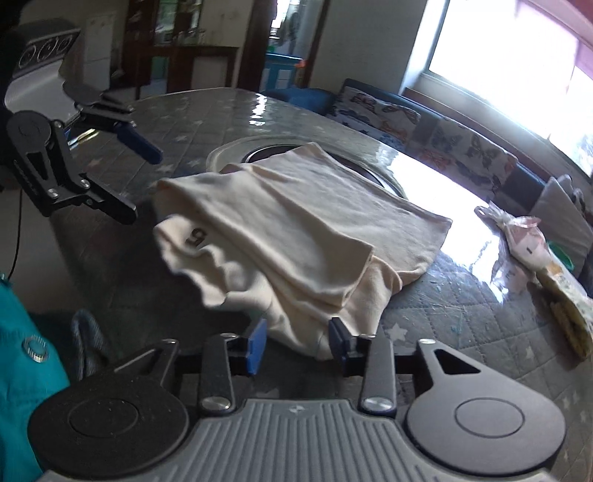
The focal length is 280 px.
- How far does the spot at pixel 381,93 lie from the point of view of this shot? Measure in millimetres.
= 1671
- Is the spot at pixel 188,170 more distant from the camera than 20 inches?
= nope
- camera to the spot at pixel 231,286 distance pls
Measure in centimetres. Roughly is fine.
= 21
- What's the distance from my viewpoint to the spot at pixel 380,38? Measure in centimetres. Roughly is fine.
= 152
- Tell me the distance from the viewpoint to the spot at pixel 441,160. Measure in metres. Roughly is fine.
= 1.54
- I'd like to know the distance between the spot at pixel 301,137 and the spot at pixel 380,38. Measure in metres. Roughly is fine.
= 1.83
